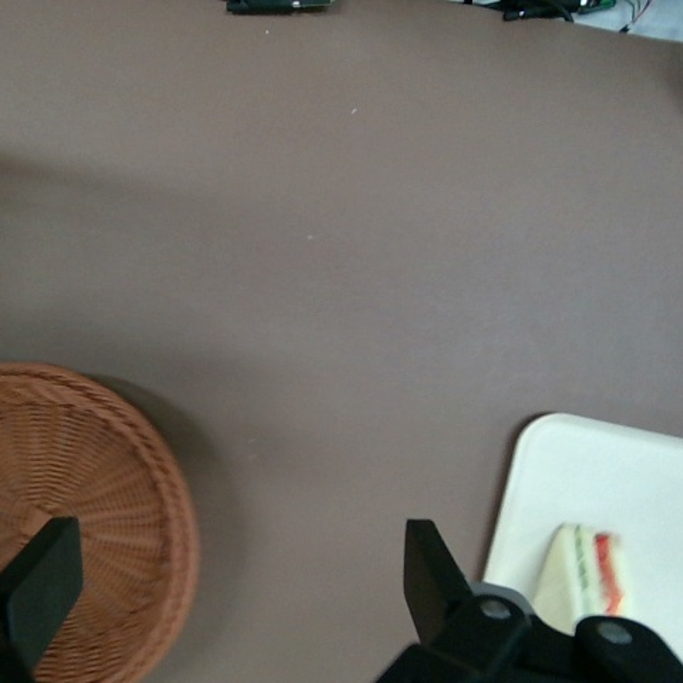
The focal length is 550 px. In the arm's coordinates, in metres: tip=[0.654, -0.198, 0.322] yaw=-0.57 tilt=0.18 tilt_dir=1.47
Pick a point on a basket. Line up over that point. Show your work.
Basket: at (22, 518)
Where the gripper would land: (303, 407)
Offset right in the picture ~ -0.249 m
Offset up in the picture ~ -0.097 m
Picture right, in the arm's axes = (cos(yaw), sin(yaw)) = (cos(-0.57), sin(-0.57)) = (0.842, -0.540)
Picture up, in the arm's axes = (-sin(yaw), cos(yaw)) = (0.540, 0.842)
Move = offset right * picture right + offset up * picture up = -0.249 * (0.842, -0.540) + (-0.097) * (0.540, 0.842) = (-0.262, 0.053) m
Goal = tip + move = (0.654, -0.198) + (-0.262, 0.053) = (0.392, -0.145) m
Length of the move = sqrt((-0.262)**2 + 0.053**2) = 0.267 m
Lined up before moving (within 0.02 m)? 0.267 >= 0.02, so no
